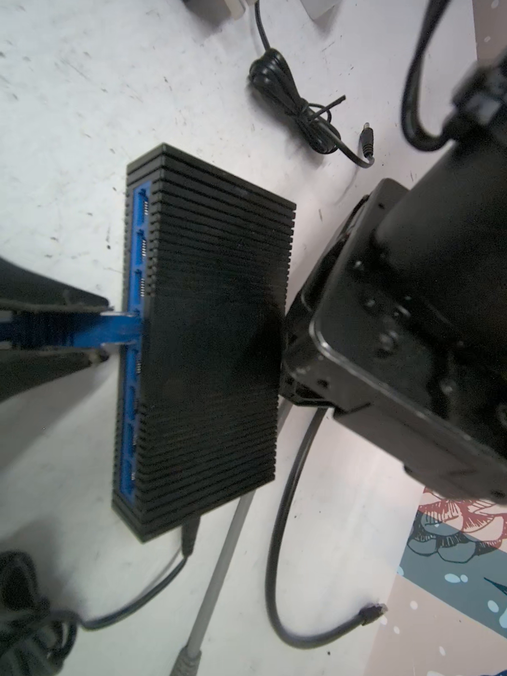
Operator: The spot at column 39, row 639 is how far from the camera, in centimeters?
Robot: From the lens, the spot at column 39, row 639 is about 10.6 centimeters away.
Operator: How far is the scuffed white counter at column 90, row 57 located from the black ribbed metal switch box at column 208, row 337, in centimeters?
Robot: A string stretched from the scuffed white counter at column 90, row 57 to the black ribbed metal switch box at column 208, row 337 would measure 10.7 centimeters.
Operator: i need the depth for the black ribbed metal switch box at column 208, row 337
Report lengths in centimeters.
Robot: The black ribbed metal switch box at column 208, row 337 sits 11.4 centimeters from the camera.
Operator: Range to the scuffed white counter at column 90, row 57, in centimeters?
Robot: Measured from the camera, the scuffed white counter at column 90, row 57 is 9.9 centimeters away.
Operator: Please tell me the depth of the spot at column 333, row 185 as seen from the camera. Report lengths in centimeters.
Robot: Judging by eye, the spot at column 333, row 185 is 19.9 centimeters from the camera.
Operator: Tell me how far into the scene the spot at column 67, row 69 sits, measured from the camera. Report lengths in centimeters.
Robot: From where the picture was taken, the spot at column 67, row 69 is about 9.5 centimeters away.
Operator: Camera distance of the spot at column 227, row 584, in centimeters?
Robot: The distance from the camera to the spot at column 227, row 584 comes out to 17.4 centimeters.
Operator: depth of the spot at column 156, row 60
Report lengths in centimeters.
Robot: The range from the camera to the spot at column 156, row 60 is 11.3 centimeters.
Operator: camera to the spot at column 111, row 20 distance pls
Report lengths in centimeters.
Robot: The estimated depth of the spot at column 111, row 20 from the camera is 10.1 centimeters.
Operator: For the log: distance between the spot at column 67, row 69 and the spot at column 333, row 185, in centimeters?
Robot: Measured in 3D, the distance from the spot at column 67, row 69 to the spot at column 333, row 185 is 15.4 centimeters.
